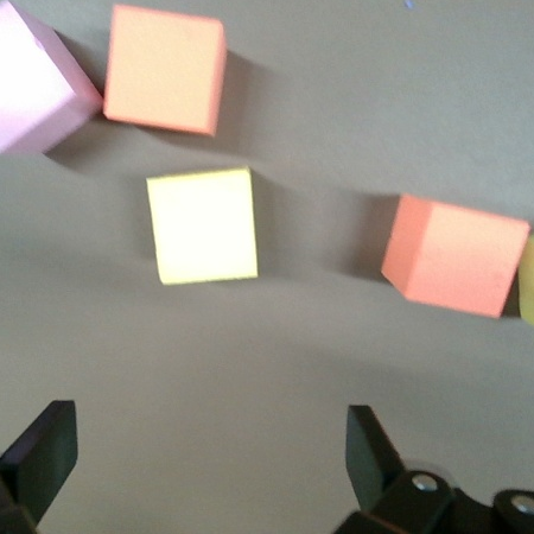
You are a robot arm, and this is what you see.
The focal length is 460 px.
<question>The pink block at (8, 70) vs. the orange cube at (167, 56) — which is nearer the gripper? Format: JSON</question>
<answer>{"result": "orange cube"}</answer>
<question>How far must the fingertips go to be at the yellow block at (204, 231) (inches)? Roughly is fine. Format: JSON</question>
<answer>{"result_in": 5}</answer>
